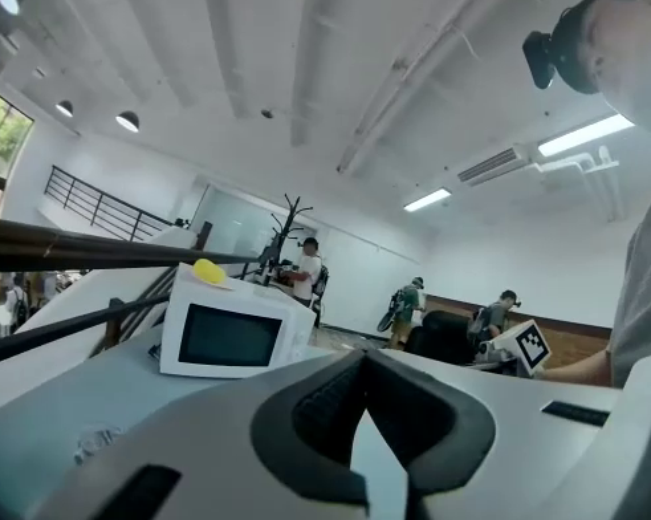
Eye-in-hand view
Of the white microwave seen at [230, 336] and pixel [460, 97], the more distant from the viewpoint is pixel [460, 97].
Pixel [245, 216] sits 5.07 m from the camera.
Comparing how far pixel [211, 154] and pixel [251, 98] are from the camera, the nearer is pixel [251, 98].
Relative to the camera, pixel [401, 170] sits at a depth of 3.42 m.
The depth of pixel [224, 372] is 0.52 m.
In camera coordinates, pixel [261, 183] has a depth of 4.10 m.
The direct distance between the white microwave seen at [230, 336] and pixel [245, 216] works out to 5.05 m.
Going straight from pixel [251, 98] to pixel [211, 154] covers 1.48 m.
